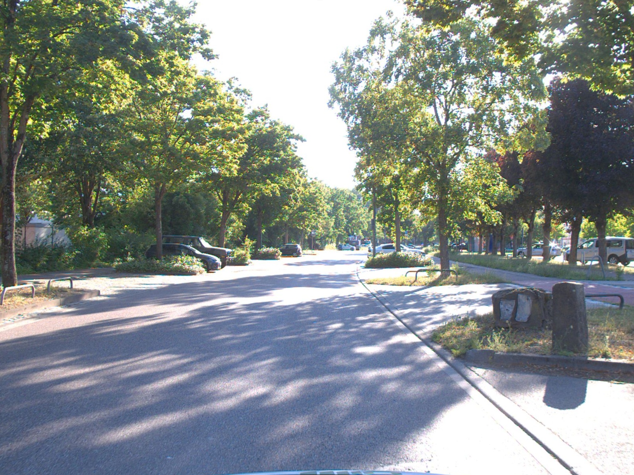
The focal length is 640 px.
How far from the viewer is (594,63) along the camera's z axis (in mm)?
10440

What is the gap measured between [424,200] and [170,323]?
48.1 feet

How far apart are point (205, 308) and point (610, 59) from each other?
30.3ft

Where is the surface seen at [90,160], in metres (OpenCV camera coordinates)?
(-12.37, -4.02, 34.86)

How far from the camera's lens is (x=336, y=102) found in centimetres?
2414

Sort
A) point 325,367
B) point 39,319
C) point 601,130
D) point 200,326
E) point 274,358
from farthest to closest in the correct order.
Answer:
point 601,130 > point 39,319 > point 200,326 > point 274,358 > point 325,367

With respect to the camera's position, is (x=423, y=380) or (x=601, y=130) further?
(x=601, y=130)

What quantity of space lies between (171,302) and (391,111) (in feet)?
40.3

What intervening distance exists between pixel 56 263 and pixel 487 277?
20.5 metres

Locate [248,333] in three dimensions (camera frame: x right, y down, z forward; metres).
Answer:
(-1.11, 1.48, 10.34)

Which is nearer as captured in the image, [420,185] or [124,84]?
[124,84]

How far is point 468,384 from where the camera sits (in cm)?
698

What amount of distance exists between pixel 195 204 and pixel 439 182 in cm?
3612

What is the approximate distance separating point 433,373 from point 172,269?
25765 mm

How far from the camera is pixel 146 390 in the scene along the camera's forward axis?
6.41m

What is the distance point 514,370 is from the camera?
296 inches

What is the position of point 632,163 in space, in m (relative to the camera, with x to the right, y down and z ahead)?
(14.73, -3.29, 29.83)

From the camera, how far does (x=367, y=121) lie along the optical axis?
896 inches

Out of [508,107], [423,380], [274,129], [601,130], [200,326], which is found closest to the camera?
[423,380]

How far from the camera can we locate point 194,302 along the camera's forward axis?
51.4 ft

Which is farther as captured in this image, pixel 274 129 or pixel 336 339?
pixel 274 129

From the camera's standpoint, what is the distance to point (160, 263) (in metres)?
32.1

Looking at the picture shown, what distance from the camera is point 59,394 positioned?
246 inches
